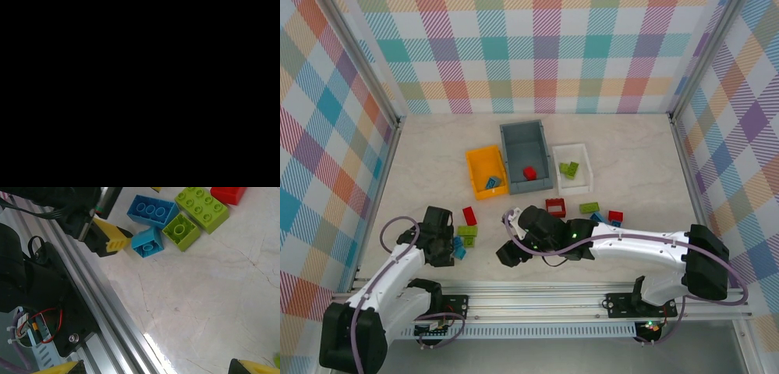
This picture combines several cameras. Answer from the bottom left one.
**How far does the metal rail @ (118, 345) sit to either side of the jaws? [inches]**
Left: 1.8 in.

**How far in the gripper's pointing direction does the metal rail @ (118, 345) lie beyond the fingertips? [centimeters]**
14.8 cm.

